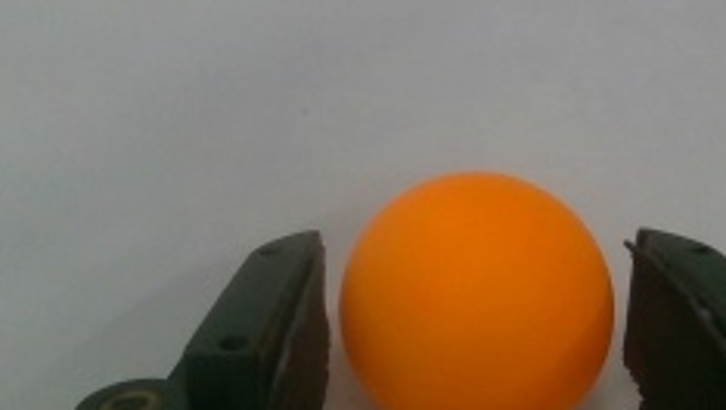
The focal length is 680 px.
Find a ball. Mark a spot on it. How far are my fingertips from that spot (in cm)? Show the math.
Where the fingertips would meet: pixel (470, 287), depth ≈ 11.4 cm
Ball: pixel (476, 309), depth ≈ 7.2 cm
Ahead = object depth − fingertip depth = 7.2 − 11.4 = -4.2 cm
Right of the fingertips ≈ -0.3 cm
Down from the fingertips ≈ 0.0 cm
Straight-line distance = √(ahead² + right² + down²) = √((-4.2)² + (-0.3)² + 0.0²) = 4.2 cm
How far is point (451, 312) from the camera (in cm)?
7.3
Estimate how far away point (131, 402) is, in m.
0.06
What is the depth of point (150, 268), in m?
0.12
